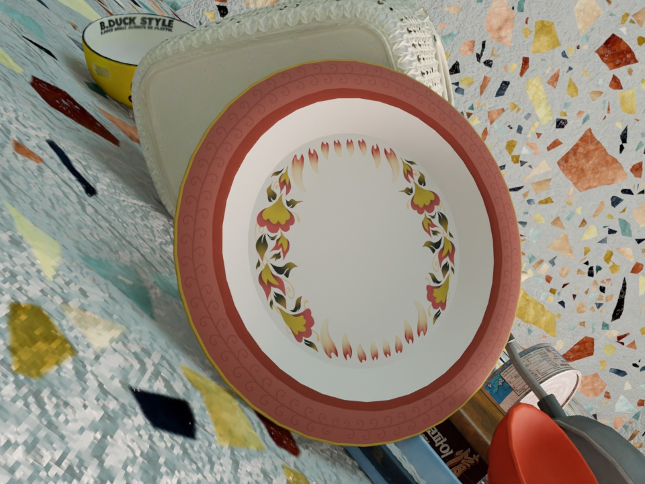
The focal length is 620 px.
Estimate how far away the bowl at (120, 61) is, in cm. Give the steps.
Edges: (177, 19), (113, 99)
Real size: about 10.2 cm
Apparent size = sqrt((177 - 113)^2 + (99 - 19)^2) = 102 px
Distance from the camera = focal length * real size / apparent size = 620 * 10.2 / 102 = 62.0 cm
